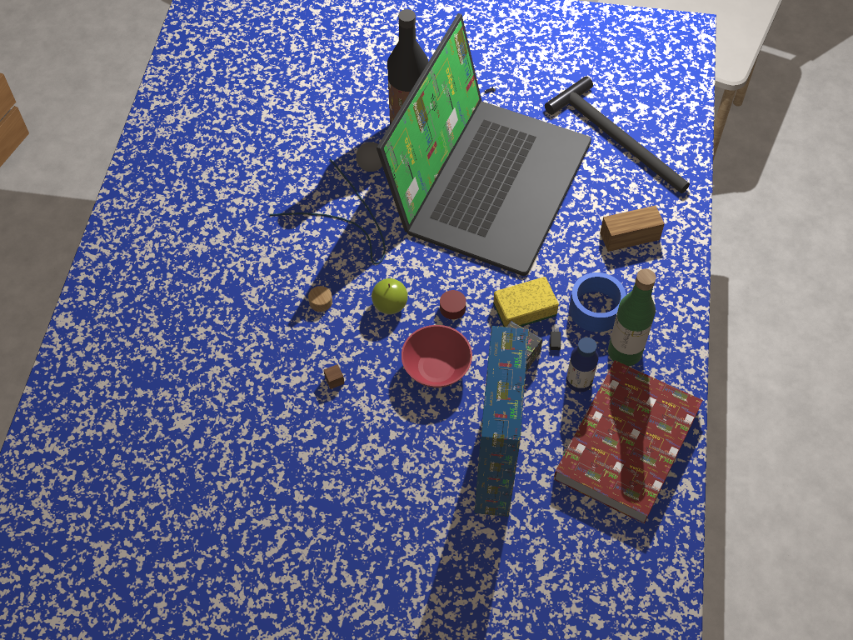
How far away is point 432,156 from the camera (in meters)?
2.14

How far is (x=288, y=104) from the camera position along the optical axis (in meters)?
2.30

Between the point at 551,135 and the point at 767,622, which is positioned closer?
the point at 551,135

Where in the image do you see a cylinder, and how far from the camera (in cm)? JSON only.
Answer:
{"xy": [452, 304], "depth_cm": 202.2}

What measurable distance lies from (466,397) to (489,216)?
0.38m

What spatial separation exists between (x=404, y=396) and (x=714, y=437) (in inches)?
46.40

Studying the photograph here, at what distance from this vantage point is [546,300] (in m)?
2.01

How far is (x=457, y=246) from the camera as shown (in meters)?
2.10

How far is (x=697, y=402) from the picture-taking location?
6.252 feet

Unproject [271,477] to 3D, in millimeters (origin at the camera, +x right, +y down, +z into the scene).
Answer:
(-252, 257, 1873)

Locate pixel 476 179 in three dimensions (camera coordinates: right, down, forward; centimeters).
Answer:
(9.4, -26.7, 218.4)

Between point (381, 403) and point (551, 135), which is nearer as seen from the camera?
point (381, 403)

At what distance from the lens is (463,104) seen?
7.274 feet

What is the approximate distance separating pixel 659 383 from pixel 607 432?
0.427ft

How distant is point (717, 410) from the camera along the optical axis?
288.7 centimetres

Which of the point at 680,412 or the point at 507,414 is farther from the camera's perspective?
the point at 680,412

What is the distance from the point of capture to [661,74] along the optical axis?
2.34 m

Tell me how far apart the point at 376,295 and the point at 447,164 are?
0.35 m
